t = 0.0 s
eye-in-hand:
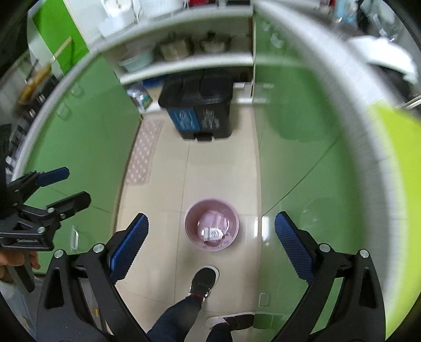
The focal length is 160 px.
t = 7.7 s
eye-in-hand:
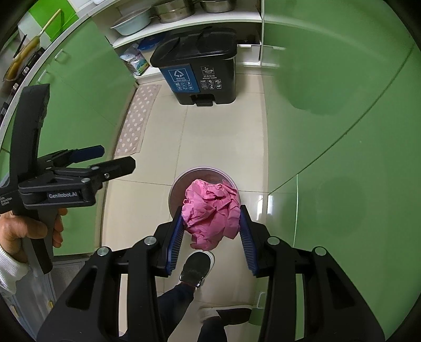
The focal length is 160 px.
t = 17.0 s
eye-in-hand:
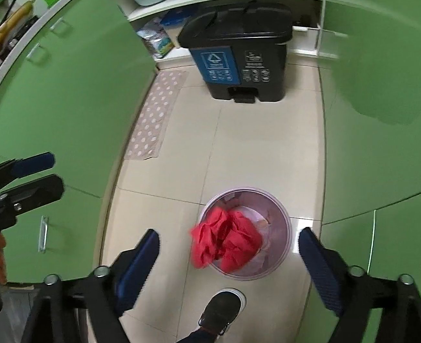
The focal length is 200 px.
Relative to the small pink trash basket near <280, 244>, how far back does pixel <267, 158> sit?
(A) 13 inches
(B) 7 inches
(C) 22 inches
A
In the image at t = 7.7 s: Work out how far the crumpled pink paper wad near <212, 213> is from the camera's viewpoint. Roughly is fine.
4 inches
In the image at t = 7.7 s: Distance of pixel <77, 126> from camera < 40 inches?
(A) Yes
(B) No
A
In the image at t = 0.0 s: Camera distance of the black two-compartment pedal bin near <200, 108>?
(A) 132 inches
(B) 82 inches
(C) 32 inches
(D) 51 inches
C
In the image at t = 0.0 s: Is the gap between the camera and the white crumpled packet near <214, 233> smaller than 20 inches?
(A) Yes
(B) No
B
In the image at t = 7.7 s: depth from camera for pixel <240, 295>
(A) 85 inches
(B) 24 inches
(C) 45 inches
B
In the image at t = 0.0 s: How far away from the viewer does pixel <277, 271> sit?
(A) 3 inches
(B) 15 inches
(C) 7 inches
B
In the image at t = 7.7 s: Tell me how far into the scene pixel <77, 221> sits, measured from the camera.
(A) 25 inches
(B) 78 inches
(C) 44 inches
A
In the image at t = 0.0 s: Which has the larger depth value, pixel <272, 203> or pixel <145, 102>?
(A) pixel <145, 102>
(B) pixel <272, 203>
A
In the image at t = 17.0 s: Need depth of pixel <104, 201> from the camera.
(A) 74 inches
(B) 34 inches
B
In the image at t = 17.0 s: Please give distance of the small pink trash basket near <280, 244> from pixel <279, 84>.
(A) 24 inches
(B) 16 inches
A
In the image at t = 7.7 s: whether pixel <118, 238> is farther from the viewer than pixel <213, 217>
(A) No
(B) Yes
B
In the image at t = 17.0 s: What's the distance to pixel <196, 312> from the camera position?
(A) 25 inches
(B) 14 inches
A
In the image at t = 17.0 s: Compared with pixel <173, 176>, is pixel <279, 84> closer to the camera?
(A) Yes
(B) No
A
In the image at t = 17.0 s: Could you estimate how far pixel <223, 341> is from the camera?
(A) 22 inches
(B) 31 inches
A
